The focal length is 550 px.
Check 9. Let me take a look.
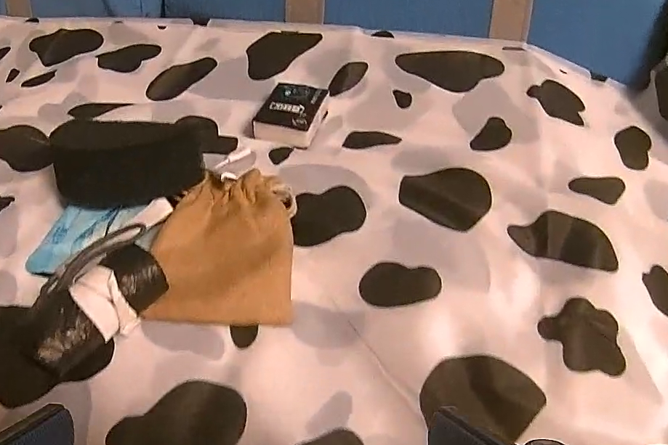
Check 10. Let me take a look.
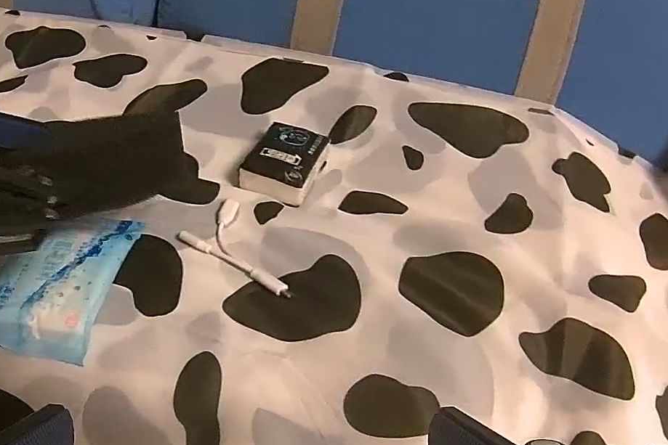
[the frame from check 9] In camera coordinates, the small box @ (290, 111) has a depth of forty-five centimetres.
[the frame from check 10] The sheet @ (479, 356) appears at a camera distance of thirty centimetres.
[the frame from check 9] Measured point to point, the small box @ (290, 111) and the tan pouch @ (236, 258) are eighteen centimetres apart.
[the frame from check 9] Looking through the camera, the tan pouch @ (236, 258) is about thirty-four centimetres away.
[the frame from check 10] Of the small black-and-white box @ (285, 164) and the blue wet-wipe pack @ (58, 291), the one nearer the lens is the blue wet-wipe pack.
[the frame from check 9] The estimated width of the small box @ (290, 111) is six centimetres.
